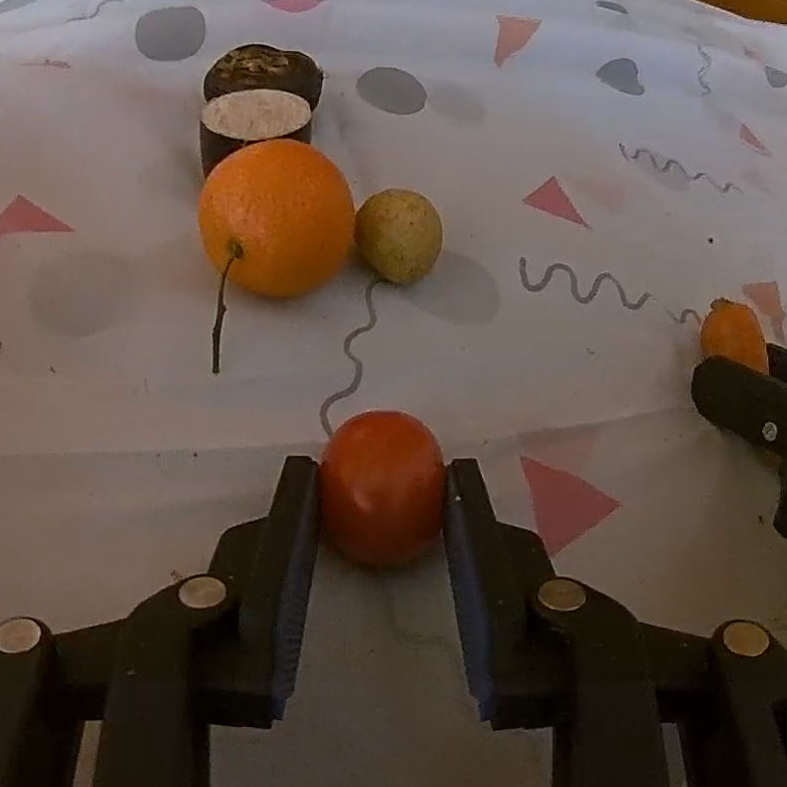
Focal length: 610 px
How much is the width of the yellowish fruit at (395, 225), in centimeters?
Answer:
approx. 2.6cm
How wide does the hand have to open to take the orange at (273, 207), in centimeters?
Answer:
approx. 3.9cm
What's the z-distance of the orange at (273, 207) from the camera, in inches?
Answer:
approx. 5.7in
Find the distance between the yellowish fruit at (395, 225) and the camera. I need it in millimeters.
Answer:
approx. 165mm
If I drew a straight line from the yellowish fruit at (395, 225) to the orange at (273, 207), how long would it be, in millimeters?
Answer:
approx. 37mm
